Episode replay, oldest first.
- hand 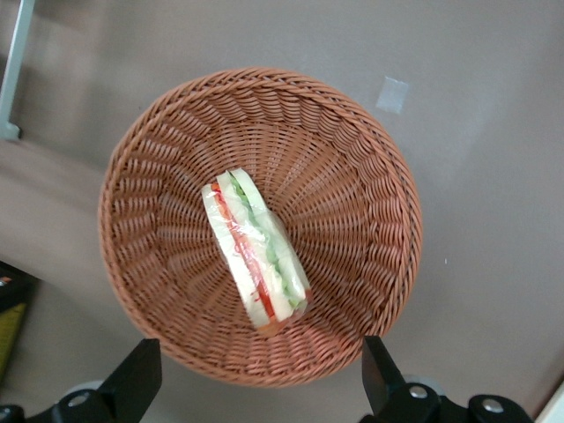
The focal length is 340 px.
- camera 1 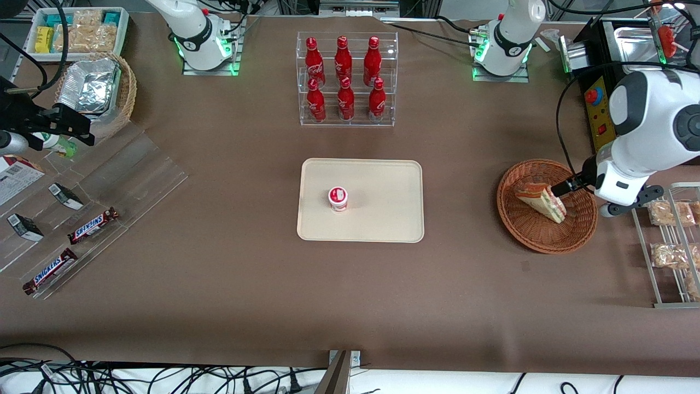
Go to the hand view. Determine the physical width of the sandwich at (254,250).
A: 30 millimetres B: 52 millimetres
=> B
